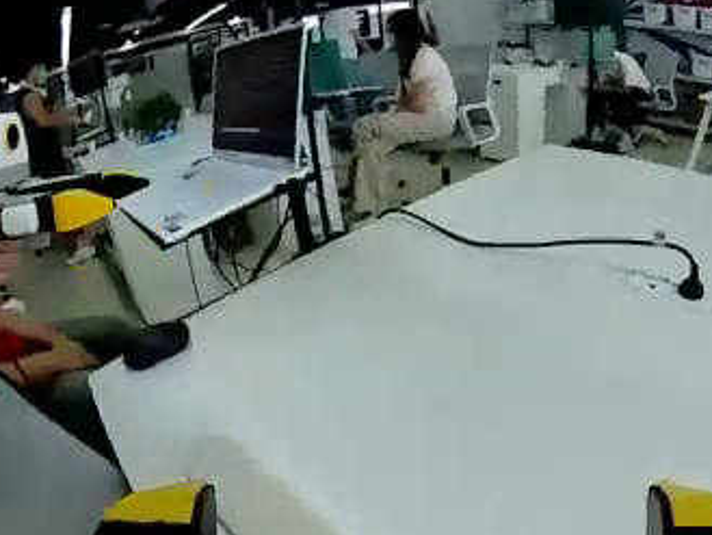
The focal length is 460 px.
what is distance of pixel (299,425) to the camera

about 16.4 inches

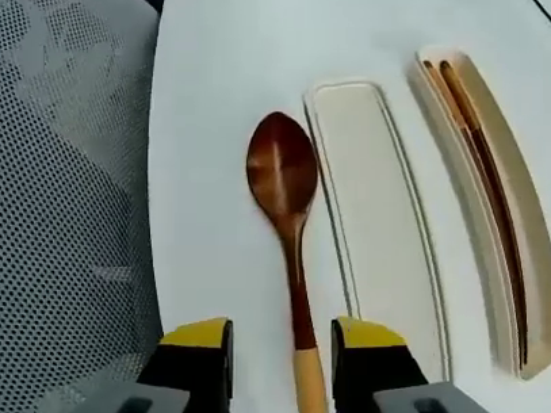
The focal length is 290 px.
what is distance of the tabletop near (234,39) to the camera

about 8.1 inches

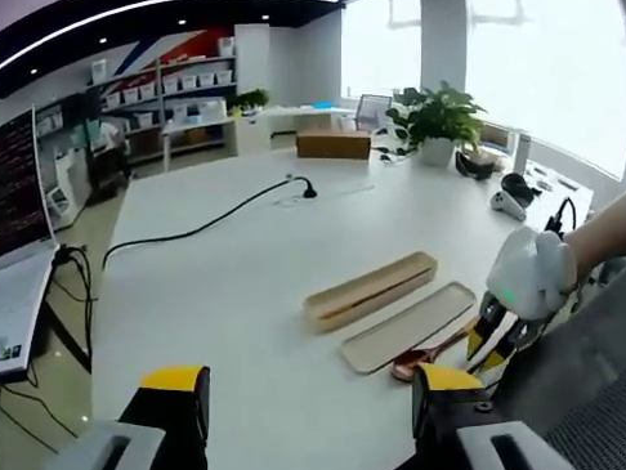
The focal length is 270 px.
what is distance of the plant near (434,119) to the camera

about 35.8 inches

